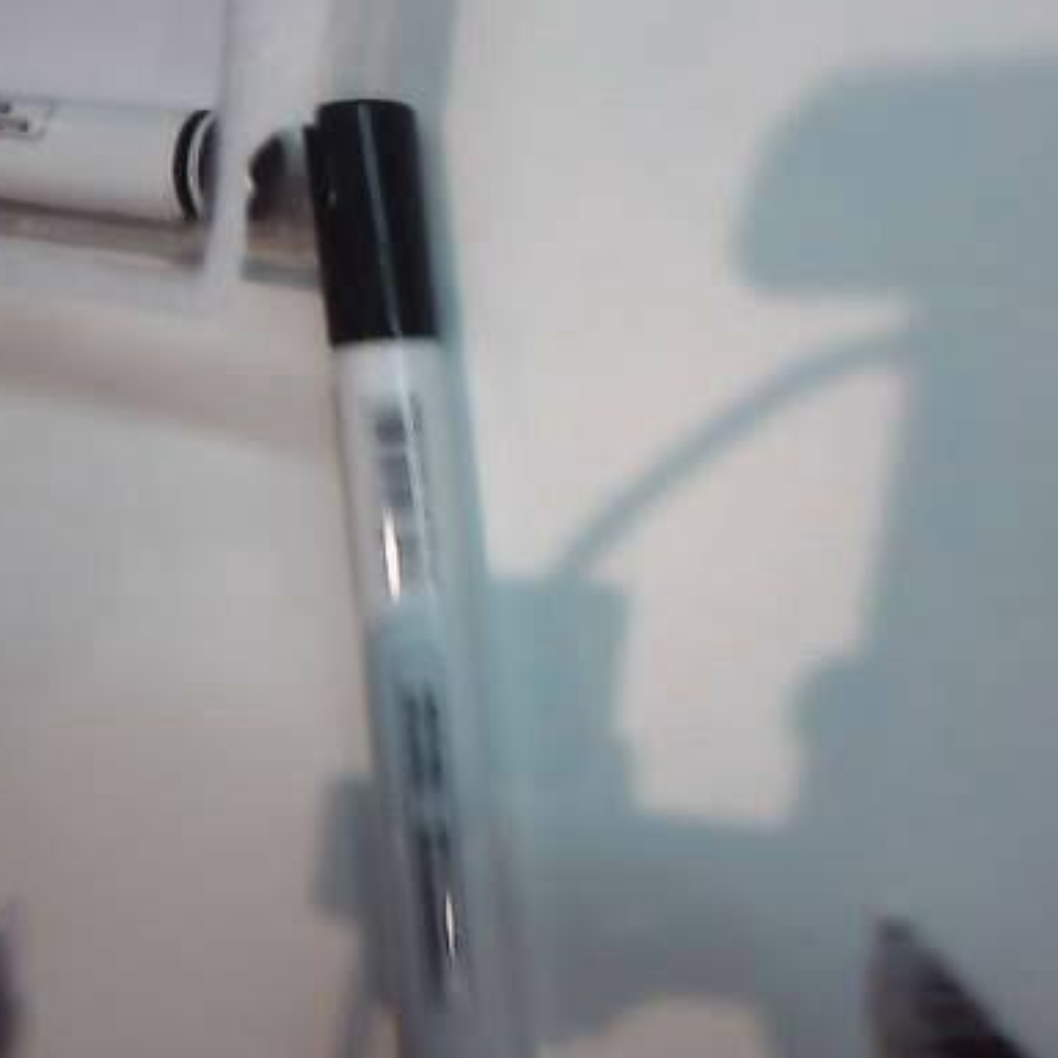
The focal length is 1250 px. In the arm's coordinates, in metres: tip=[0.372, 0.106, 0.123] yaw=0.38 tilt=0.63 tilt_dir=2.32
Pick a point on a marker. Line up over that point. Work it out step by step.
Marker: at (133, 161)
Going straight down, the gripper lands at: (639, 749)
Gap right in the picture ≈ -0.066 m
Gap up in the picture ≈ 0.079 m
Picture right, in the arm's axes = (cos(yaw), sin(yaw)) = (cos(0.38), sin(0.38)) = (0.929, 0.371)
Picture up, in the arm's axes = (-sin(yaw), cos(yaw)) = (-0.371, 0.929)
Move = gap right × picture right + gap up × picture up = -0.066 × (0.929, 0.371) + 0.079 × (-0.371, 0.929) = (-0.091, 0.049) m
Goal = tip + move = (0.372, 0.106) + (-0.091, 0.049) = (0.281, 0.155) m
Length of the move = √((-0.091)² + 0.049²) = 0.103 m
Lined up before moving (within 0.02 m)? 0.103 ≥ 0.02, so no
